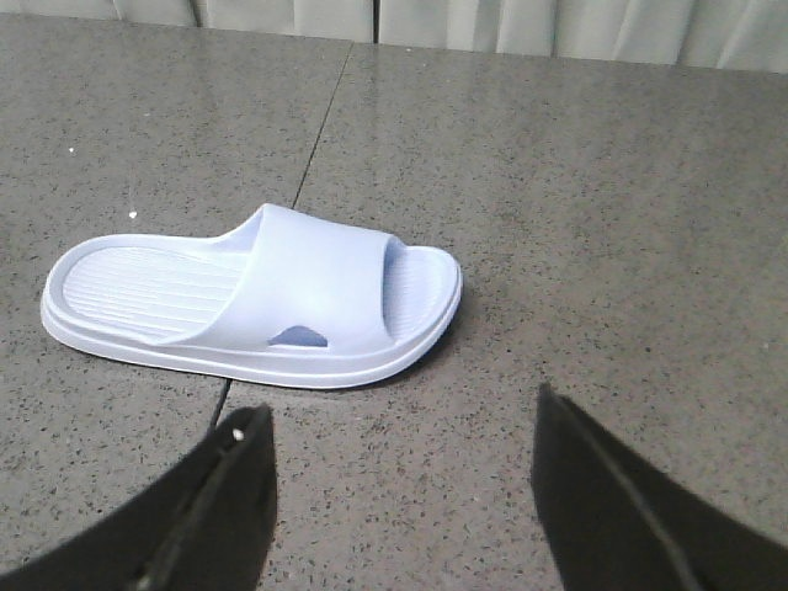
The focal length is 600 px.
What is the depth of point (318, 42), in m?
0.67
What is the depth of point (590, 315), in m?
0.38
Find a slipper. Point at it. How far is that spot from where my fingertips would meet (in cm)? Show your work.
Where the fingertips would meet: pixel (405, 447), depth ≈ 11.7 cm
Slipper: pixel (299, 301), depth ≈ 31.8 cm
Ahead = object depth - fingertip depth = 31.8 - 11.7 = 20.1 cm
Right of the fingertips ≈ -5.0 cm
Down from the fingertips ≈ -2.1 cm
Total distance = √(ahead² + right² + down²) = √(20.1² + (-5.0)² + (-2.1)²) = 20.8 cm
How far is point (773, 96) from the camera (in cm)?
61.2
